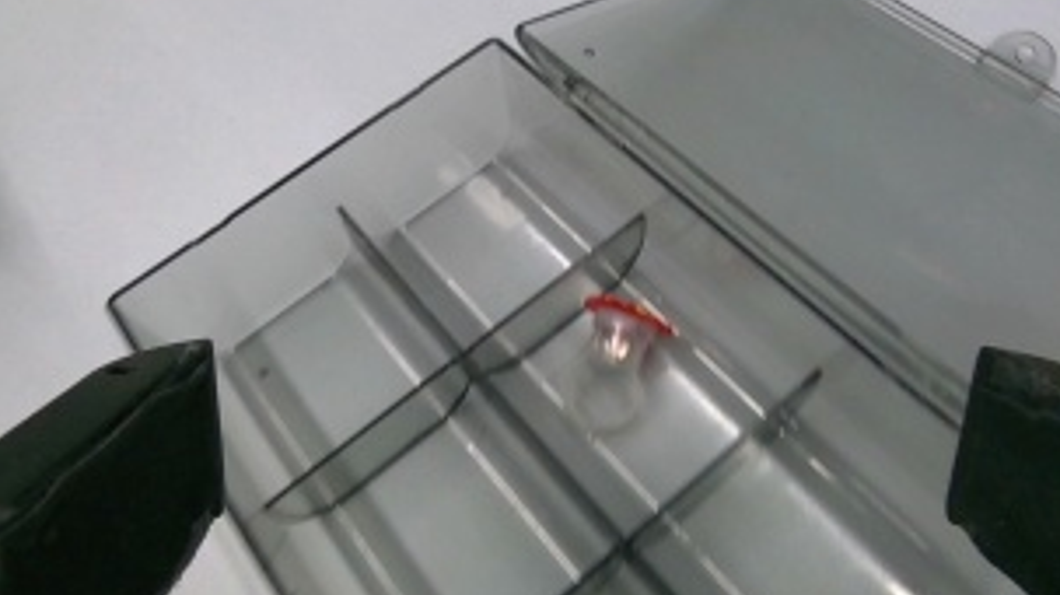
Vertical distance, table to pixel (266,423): 0.0 inches.
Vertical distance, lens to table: 7.6 inches.
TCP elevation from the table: 3.5 inches.
